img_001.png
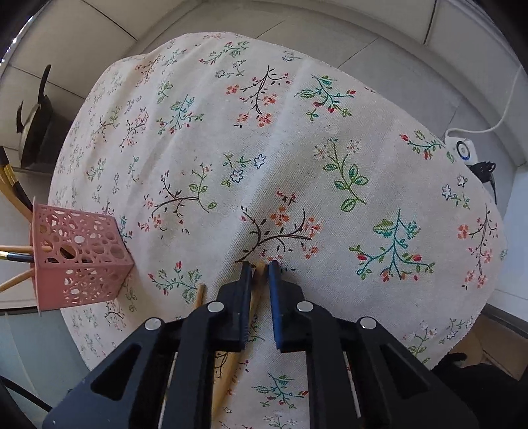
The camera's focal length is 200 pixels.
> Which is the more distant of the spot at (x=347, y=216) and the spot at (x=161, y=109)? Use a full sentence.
Out of the spot at (x=347, y=216) and the spot at (x=161, y=109), the one further from the camera is the spot at (x=161, y=109).
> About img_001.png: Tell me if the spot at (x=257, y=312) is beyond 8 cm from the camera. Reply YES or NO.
YES.
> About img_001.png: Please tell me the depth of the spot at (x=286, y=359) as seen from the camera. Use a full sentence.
The distance between the camera and the spot at (x=286, y=359) comes out to 11.5 cm.
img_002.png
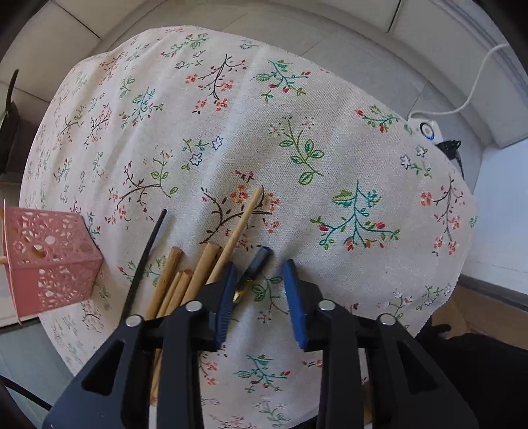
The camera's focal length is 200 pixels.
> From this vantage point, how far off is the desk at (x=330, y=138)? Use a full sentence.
The camera is separated from the desk at (x=330, y=138) by 11.7 cm.
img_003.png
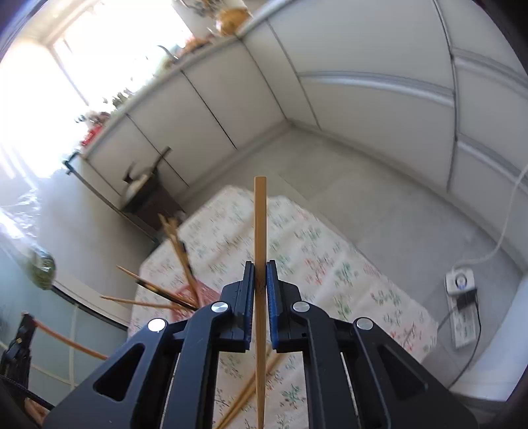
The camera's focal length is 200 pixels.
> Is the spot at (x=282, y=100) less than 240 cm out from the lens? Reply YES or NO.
YES.
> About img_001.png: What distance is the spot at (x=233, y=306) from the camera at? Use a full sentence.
Measured from the camera, the spot at (x=233, y=306) is 8.1 cm away.
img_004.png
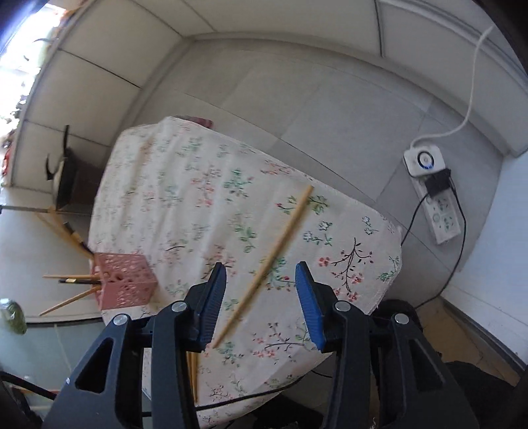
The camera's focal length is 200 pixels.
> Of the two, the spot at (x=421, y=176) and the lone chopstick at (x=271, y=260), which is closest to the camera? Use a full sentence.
Of the lone chopstick at (x=271, y=260) and the spot at (x=421, y=176), the one nearer the lens is the lone chopstick at (x=271, y=260).
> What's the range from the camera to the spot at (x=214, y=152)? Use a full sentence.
The camera is separated from the spot at (x=214, y=152) by 26.6 cm.
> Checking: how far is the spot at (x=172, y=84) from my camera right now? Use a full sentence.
Measured from the camera, the spot at (x=172, y=84) is 85.2 cm away.
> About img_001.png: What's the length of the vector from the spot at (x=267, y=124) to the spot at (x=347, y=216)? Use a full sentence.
From the spot at (x=267, y=124) to the spot at (x=347, y=216) it is 8.1 cm.
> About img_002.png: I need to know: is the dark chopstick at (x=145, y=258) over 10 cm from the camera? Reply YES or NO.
YES.
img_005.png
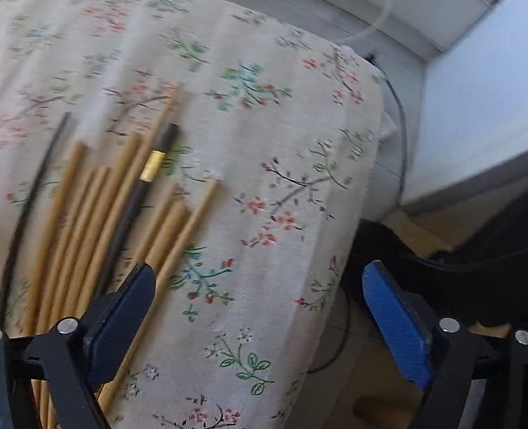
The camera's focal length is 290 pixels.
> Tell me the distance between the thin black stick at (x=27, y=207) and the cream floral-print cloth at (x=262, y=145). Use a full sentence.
In the real scene, the thin black stick at (x=27, y=207) and the cream floral-print cloth at (x=262, y=145) are separated by 15.6 cm, point to point.
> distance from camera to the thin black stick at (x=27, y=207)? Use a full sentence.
Relative to the camera, the thin black stick at (x=27, y=207) sits at a depth of 13.8 cm.
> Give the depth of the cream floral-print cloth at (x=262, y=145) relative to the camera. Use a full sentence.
In this image, the depth of the cream floral-print cloth at (x=262, y=145) is roughly 17.6 cm.
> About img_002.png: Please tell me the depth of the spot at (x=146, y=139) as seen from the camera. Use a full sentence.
Seen from the camera, the spot at (x=146, y=139) lies at a depth of 13.9 cm.
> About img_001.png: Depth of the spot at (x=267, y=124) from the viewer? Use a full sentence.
In camera coordinates, the spot at (x=267, y=124) has a depth of 13.1 cm.
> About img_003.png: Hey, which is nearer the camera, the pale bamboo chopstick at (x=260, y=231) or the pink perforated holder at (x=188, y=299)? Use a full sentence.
In the comparison between the pale bamboo chopstick at (x=260, y=231) and the pink perforated holder at (x=188, y=299), the closer to the camera is the pale bamboo chopstick.
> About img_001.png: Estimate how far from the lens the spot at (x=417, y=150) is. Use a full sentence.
The camera sees the spot at (x=417, y=150) at a depth of 9.8 cm.
